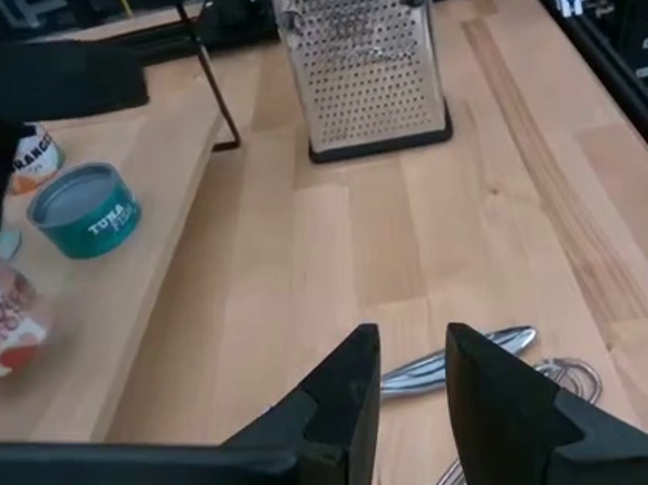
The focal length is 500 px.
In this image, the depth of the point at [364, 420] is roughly 0.07 m.
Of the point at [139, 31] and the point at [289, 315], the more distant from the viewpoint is the point at [139, 31].
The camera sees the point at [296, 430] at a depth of 0.06 m.
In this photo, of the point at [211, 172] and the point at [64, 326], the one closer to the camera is the point at [64, 326].
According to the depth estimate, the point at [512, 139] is 0.41 m from the camera.
